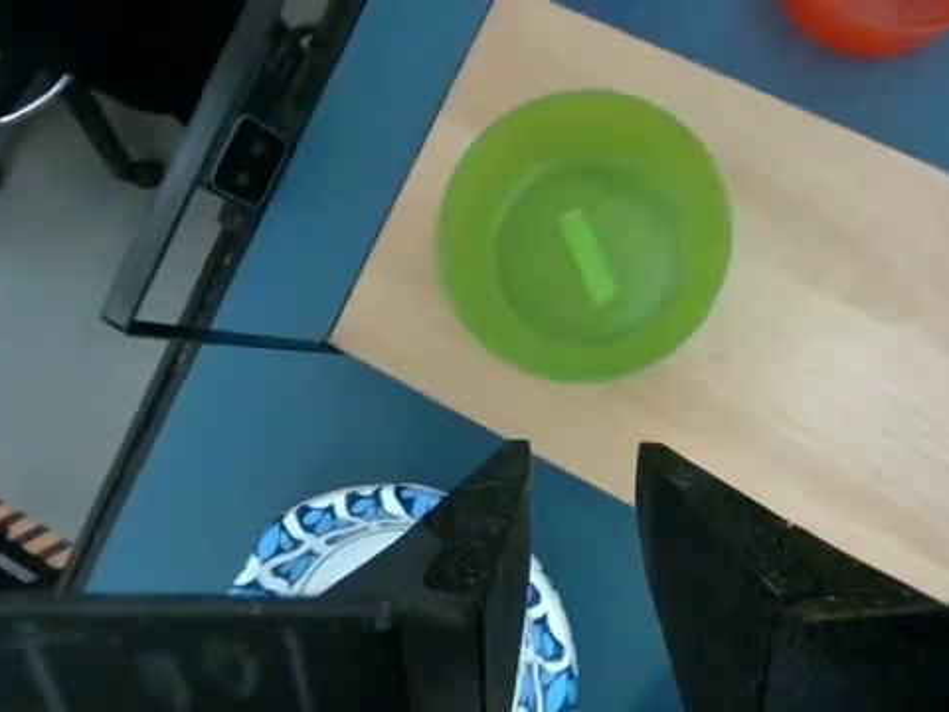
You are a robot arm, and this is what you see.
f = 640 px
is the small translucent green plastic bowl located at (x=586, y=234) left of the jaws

No

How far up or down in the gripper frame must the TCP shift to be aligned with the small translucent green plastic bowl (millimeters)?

up: 5

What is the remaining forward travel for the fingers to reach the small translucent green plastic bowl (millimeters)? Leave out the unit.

208

